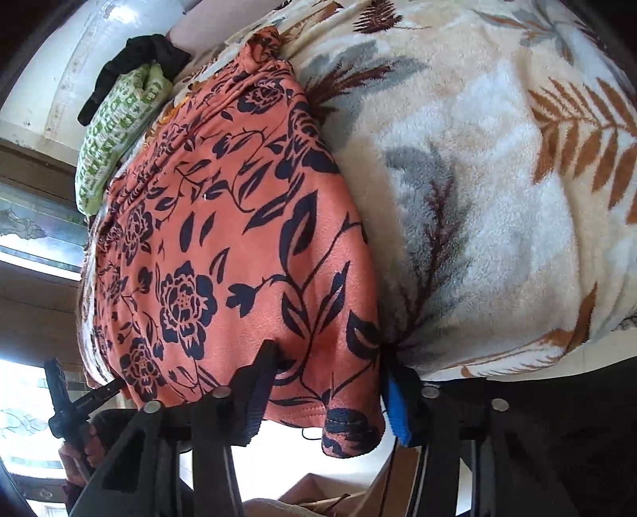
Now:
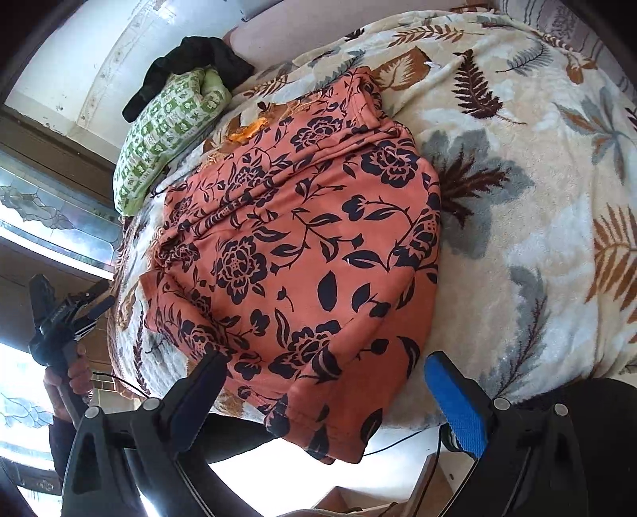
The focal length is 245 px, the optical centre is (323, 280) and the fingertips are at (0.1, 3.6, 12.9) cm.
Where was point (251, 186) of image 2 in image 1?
[158, 156]
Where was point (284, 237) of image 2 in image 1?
[164, 191]
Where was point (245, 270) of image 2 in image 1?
[138, 231]
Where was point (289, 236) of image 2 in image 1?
[168, 188]
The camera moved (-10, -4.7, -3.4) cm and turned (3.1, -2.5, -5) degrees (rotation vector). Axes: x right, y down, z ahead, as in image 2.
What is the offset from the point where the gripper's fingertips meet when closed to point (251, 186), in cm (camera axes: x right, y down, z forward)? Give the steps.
Match in image 1: (158, 156)
Lens distortion: too large to triangulate
Estimated depth ≈ 29.4 cm
Right of the camera ≈ -9.4 cm
Down from the camera ≈ -12.3 cm
Offset = (right, down, depth) - fingertips = (-9.4, -12.3, 29.4) - (0.1, 3.6, 12.9) = (-9.5, -15.9, 16.5) cm
Between the fingers? no
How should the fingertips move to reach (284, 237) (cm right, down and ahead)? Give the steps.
Match in image 1: (164, 191)
Lens distortion: too large to triangulate
Estimated depth ≈ 23.6 cm
Right of the camera = (x - centre x) × depth / focal length = (284 - 323) × 23.6 / 245 = -3.8 cm
Down from the camera = (y - centre y) × depth / focal length = (237 - 280) × 23.6 / 245 = -4.1 cm
Offset = (right, down, depth) - fingertips = (-3.8, -4.1, 23.6) - (0.1, 3.6, 12.9) = (-3.9, -7.7, 10.7) cm
Between the fingers? no
